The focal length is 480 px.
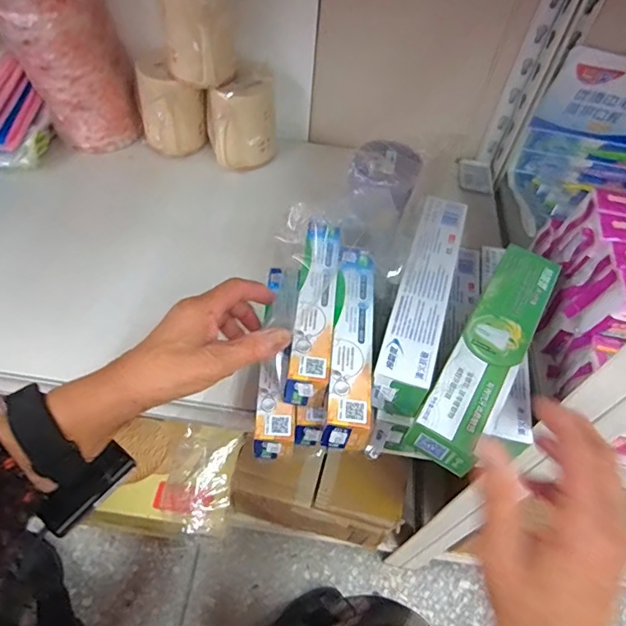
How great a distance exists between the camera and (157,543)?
91.7 centimetres

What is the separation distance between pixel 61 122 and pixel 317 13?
360 mm

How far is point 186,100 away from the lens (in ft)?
2.038

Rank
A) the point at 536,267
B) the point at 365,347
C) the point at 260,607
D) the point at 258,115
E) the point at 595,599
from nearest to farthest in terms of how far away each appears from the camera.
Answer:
the point at 595,599, the point at 365,347, the point at 536,267, the point at 258,115, the point at 260,607

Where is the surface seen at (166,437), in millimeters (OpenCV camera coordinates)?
(-235, 200, 771)

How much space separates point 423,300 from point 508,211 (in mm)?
369

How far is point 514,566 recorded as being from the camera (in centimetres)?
26.3

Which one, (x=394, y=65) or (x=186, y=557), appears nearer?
(x=394, y=65)

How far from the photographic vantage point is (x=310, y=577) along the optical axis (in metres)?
0.915

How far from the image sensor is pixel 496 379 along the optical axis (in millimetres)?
382

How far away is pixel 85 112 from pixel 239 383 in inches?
16.42

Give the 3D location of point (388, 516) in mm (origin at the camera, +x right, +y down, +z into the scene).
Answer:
(113, 302, 715)

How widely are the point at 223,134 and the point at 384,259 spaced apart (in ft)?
0.936

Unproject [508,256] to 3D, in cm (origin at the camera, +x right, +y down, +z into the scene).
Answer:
(19.0, -5.5, 46.9)

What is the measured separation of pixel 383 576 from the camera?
3.025 feet

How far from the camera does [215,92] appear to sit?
0.584m

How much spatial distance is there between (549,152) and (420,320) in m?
0.429

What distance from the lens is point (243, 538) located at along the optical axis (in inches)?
36.81

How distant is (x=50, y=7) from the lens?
517 millimetres

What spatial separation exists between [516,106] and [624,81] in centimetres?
12.2

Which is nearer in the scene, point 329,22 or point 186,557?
point 329,22

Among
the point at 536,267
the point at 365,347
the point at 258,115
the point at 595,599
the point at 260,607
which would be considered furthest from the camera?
the point at 260,607

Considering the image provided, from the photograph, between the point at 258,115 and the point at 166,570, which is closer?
the point at 258,115
